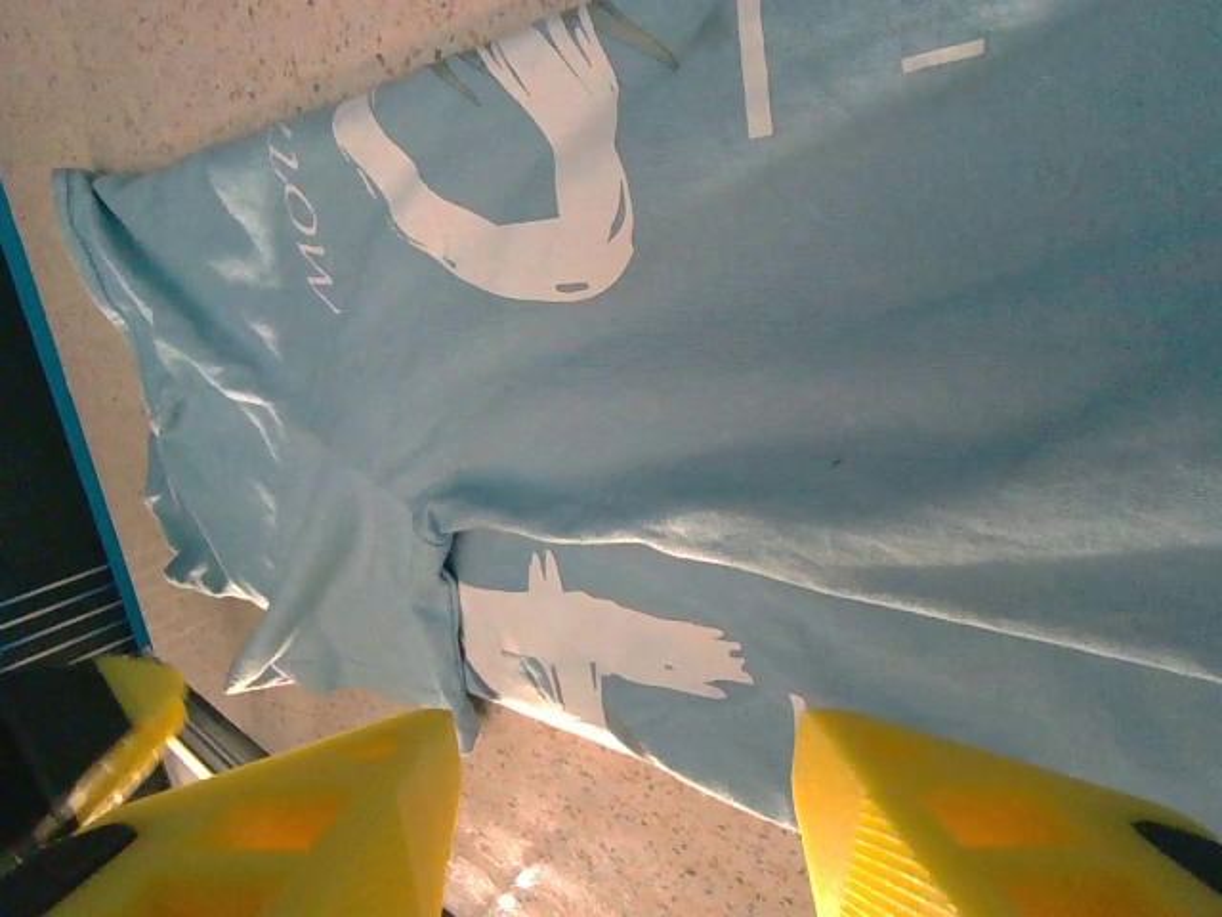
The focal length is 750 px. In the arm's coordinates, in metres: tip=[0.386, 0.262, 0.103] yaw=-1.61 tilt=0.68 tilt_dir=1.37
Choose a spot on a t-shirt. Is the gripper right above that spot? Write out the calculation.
T-shirt: pixel (802, 346)
Spot straight below the gripper: (888, 507)
Error right in the image ≈ -0.021 m
Error up in the image ≈ 0.032 m
Image right, in the arm's axes = (cos(yaw), sin(yaw)) = (cos(-1.61), sin(-1.61)) = (-0.039, -0.999)
Image up, in the arm's axes = (-sin(yaw), cos(yaw)) = (0.999, -0.039)
Move = error right * image right + error up * image up = -0.021 * (-0.039, -0.999) + 0.032 * (0.999, -0.039) = (0.033, 0.020) m
Target = tip + move = (0.386, 0.262) + (0.033, 0.020) = (0.419, 0.282) m
Length of the move = sqrt(0.033^2 + 0.020^2) = 0.039 m
Lined up (within 0.02 m)? 0.039 >= 0.02, so no
